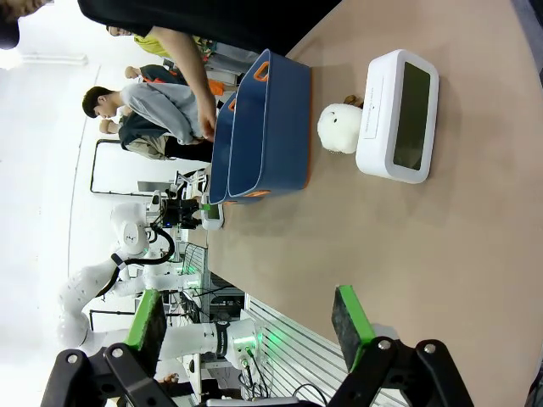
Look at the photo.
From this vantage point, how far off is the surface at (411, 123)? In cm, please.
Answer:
I'd estimate 28.2 centimeters.
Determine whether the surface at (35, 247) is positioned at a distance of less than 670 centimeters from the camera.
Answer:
yes
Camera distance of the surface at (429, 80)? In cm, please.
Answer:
Approximately 28.0 centimeters.
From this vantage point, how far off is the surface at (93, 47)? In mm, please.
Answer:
Maybe 4120 millimeters.
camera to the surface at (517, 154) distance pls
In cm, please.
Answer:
The depth is 20.7 centimeters.
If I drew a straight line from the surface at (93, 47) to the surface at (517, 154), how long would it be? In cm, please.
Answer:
Best guess: 578.4 centimeters.
